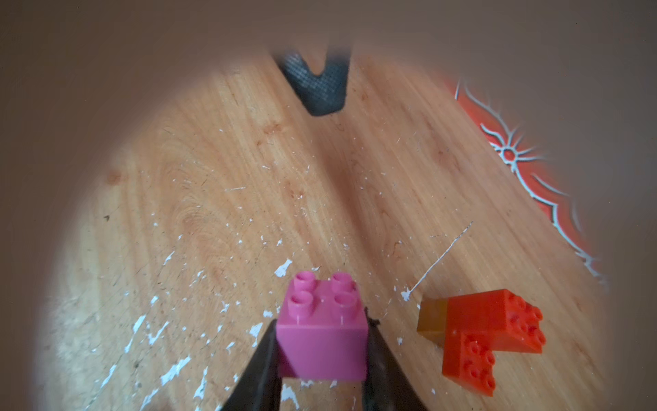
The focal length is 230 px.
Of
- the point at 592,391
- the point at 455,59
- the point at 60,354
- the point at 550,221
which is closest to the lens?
the point at 60,354

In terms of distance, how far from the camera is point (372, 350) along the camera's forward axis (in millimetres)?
75

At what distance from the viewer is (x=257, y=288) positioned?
210 millimetres

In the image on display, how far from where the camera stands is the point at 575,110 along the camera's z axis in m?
0.39

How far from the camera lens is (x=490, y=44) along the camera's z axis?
457 millimetres

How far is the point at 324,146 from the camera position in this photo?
31.4cm

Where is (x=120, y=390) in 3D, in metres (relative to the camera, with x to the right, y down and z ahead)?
(-0.136, 0.120, 0.156)

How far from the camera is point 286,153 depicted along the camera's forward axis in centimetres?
28.7

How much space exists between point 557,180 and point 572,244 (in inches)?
4.37

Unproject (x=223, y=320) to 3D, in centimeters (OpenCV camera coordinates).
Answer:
(-8.1, 9.3, 19.2)

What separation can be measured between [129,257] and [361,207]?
9.23 inches

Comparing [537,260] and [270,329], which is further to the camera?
[537,260]

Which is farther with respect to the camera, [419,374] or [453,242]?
[453,242]

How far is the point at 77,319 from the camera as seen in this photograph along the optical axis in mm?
163

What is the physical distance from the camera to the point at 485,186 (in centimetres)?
40.0

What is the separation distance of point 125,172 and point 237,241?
0.12 metres

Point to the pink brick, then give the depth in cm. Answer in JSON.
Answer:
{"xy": [322, 331], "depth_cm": 7.6}

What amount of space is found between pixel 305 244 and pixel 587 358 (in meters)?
0.41
